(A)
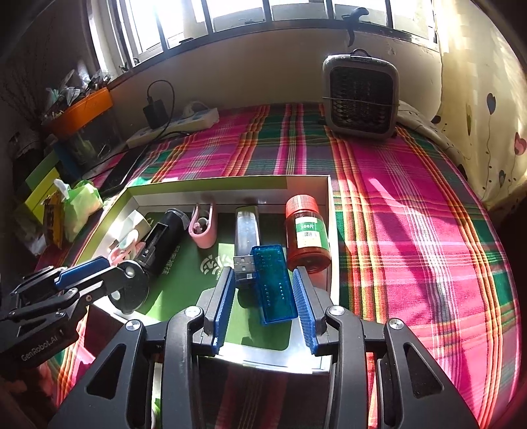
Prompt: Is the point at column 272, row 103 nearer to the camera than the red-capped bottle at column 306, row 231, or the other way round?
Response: The red-capped bottle at column 306, row 231

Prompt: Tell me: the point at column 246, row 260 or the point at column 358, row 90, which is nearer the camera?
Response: The point at column 246, row 260

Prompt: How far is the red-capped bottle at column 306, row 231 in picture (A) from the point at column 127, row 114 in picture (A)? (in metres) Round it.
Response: About 0.66 m

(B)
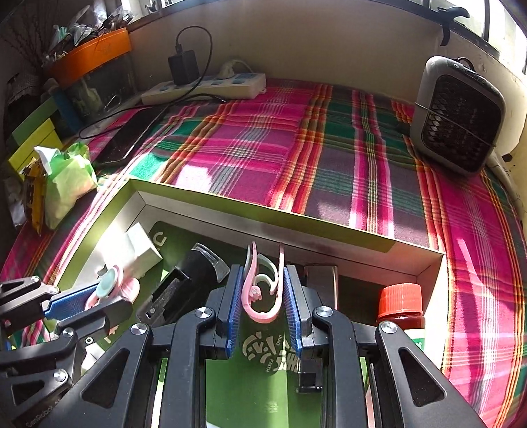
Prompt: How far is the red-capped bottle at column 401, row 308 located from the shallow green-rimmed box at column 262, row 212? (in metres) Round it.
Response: About 0.10 m

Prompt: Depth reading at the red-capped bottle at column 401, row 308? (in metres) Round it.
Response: About 0.09 m

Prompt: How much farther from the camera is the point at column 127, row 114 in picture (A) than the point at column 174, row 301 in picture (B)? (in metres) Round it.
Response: 0.37 m

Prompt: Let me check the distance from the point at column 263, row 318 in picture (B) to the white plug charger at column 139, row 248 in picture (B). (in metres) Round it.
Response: About 0.09 m

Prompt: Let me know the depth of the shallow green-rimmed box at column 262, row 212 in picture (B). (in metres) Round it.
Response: About 0.13 m

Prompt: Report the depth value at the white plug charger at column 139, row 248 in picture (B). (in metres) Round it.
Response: About 0.13 m

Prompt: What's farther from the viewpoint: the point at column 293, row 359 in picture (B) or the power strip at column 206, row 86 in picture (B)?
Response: The power strip at column 206, row 86 in picture (B)

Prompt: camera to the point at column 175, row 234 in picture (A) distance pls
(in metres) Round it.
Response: About 0.18 m

